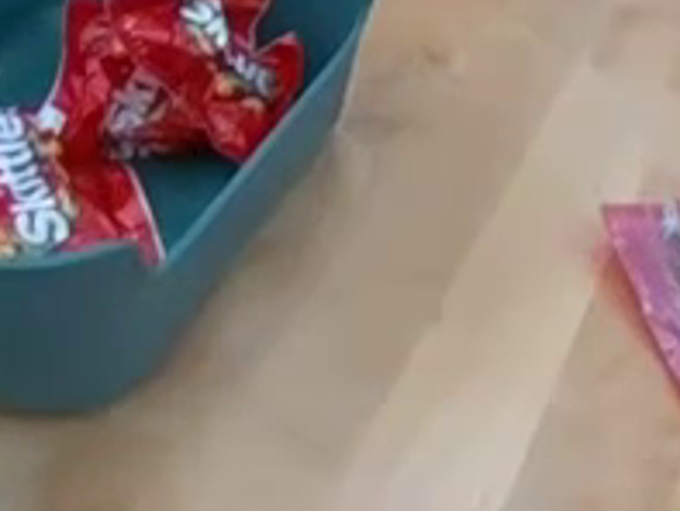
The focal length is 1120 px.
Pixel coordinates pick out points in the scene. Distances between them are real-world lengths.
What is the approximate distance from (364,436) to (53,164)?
13.6 cm

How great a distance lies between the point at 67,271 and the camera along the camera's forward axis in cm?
28.5

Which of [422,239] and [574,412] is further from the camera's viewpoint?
[422,239]

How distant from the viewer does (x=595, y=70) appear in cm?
48.3

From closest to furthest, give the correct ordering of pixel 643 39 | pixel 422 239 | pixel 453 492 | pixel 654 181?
pixel 453 492, pixel 422 239, pixel 654 181, pixel 643 39

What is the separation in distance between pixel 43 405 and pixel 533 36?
268 mm

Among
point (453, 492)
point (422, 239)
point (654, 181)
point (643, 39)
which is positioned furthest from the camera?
point (643, 39)

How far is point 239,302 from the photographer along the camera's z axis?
382 millimetres

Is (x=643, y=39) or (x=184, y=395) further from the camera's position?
(x=643, y=39)

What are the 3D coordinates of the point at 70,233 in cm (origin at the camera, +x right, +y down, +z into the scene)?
(-8.1, -0.5, 38.5)

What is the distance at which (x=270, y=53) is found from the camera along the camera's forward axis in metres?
0.435

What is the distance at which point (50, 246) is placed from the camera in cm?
38.1

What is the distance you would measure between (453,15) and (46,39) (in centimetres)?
16.1

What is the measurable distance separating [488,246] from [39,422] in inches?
6.22

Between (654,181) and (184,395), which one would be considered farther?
(654,181)

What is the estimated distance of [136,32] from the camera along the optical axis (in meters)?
0.407

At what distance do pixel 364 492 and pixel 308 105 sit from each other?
0.126 m

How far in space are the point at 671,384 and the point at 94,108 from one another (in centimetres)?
20.8

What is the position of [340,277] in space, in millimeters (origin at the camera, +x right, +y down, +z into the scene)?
(1, 8, 392)

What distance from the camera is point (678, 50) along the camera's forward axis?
50.0 cm

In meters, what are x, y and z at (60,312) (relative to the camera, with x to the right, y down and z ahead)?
(-0.066, 0.015, 0.299)

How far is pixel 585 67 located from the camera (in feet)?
1.589

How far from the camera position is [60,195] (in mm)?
390
